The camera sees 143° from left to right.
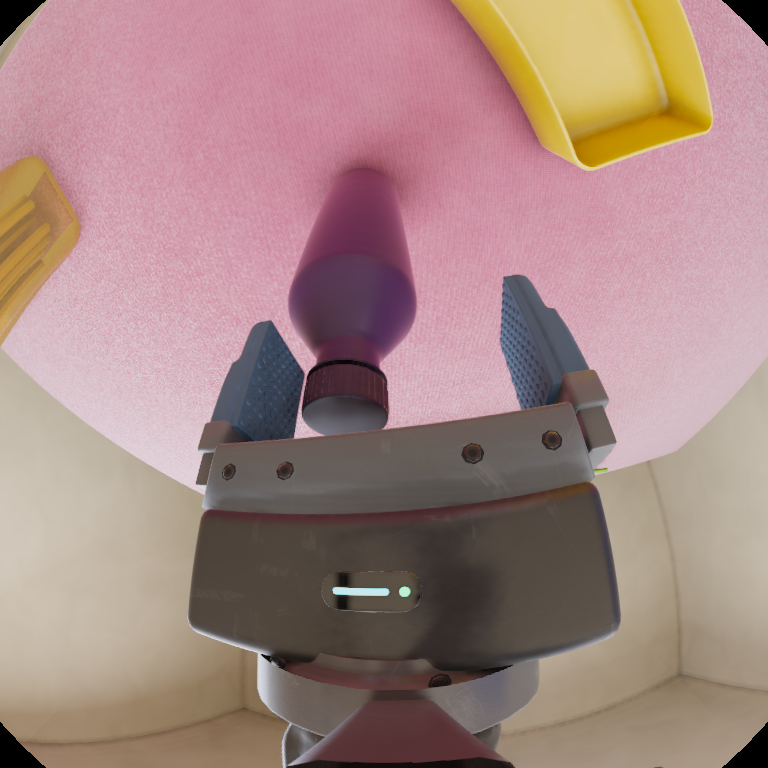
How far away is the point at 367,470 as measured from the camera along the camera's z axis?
6.5cm

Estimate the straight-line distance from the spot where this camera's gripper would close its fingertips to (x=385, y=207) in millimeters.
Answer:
103

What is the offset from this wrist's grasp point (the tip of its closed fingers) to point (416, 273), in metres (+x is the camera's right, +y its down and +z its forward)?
(0.034, -0.102, 0.204)

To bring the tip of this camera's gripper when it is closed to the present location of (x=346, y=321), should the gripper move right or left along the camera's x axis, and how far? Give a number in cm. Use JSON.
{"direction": "left", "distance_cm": 1.8}

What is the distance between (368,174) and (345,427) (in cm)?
21.3

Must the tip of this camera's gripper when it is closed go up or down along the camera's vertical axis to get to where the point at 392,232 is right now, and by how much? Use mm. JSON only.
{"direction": "up", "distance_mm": 61}

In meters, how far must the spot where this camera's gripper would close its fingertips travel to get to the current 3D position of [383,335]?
0.005

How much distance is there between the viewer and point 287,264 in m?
0.319

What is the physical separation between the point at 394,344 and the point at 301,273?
56 mm

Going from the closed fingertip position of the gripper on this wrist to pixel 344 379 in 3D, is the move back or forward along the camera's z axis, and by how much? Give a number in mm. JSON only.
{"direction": "back", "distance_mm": 22}

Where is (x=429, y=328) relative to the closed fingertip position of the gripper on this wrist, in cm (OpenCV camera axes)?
(5.8, -5.1, 27.4)

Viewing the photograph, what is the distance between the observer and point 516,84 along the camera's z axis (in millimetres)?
145

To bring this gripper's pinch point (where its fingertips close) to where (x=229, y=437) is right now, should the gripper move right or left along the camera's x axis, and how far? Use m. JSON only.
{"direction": "left", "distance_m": 0.053}

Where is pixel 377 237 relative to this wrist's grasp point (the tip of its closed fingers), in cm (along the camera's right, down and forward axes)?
(-0.6, -5.0, 1.4)

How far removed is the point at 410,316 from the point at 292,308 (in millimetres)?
58

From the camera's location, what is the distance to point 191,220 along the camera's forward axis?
0.847 ft

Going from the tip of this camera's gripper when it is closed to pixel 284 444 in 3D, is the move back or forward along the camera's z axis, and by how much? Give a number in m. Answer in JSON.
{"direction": "back", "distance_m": 0.056}

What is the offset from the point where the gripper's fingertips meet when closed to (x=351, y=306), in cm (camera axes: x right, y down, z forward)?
(-1.6, -0.9, -0.4)

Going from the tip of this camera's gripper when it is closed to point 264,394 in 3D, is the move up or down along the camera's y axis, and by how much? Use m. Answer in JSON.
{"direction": "down", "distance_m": 0.027}

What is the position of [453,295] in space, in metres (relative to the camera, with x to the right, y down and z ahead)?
(0.085, -0.108, 0.358)
